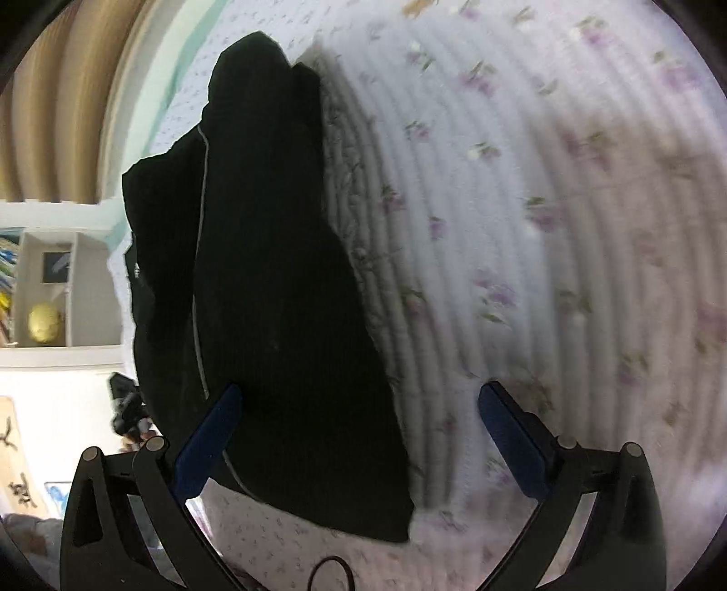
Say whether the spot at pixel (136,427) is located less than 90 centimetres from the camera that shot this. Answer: yes
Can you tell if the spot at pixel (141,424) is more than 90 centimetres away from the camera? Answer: no
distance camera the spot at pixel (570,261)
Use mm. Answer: 69 millimetres
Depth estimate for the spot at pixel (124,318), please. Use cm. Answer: 98.7 centimetres
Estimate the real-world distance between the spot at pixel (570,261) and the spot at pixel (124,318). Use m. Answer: 1.511 metres
